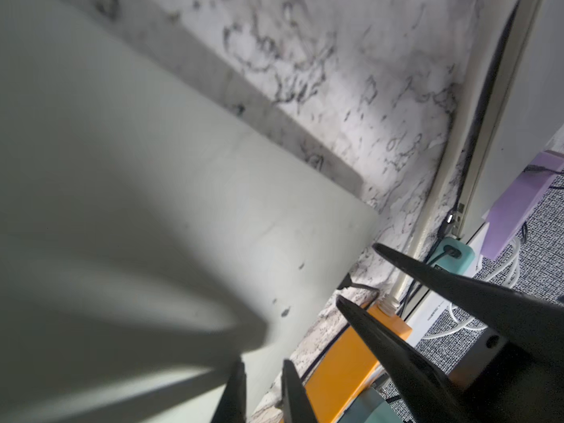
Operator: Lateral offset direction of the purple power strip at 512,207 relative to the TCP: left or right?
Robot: right
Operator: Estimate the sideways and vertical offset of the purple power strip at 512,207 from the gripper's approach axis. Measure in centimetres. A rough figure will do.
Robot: 30 centimeters right, 4 centimeters down
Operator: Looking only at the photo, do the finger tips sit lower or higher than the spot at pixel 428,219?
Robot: lower
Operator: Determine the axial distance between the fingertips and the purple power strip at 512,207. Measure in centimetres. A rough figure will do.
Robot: roughly 22 centimeters
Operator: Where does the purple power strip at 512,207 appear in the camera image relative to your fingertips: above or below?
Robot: above
